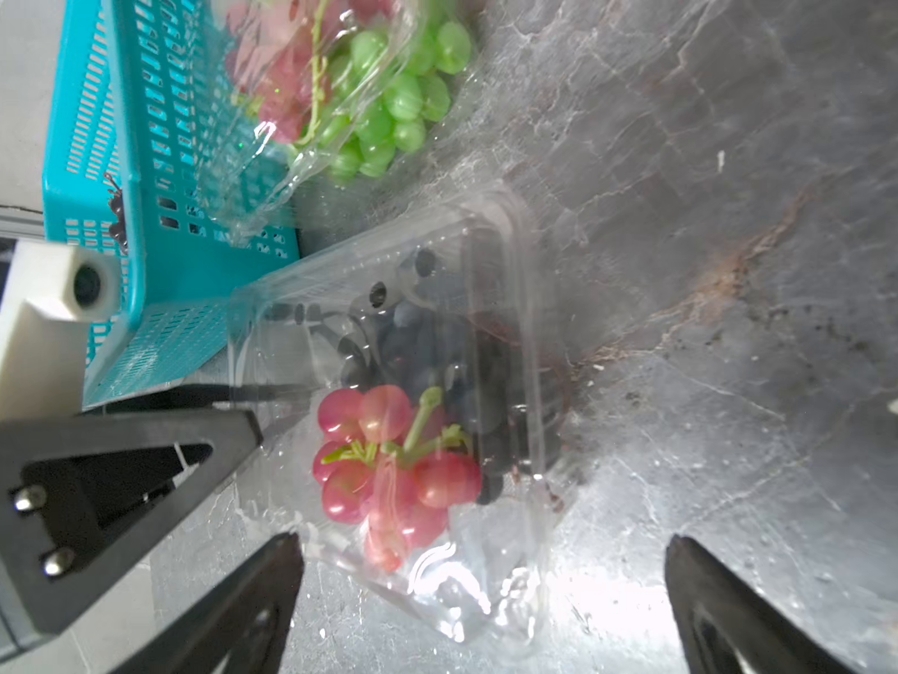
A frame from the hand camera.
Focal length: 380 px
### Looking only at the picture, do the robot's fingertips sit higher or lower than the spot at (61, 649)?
higher

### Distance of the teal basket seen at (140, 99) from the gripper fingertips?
~27.2 cm

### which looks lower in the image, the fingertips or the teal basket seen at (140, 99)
the fingertips

